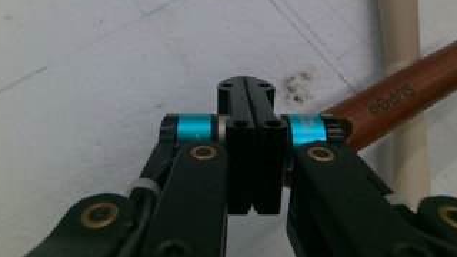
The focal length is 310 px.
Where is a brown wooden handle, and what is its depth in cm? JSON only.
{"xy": [412, 90], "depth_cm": 12.6}
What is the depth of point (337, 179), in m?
0.063
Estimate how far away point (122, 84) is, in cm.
15.3
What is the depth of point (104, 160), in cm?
13.9
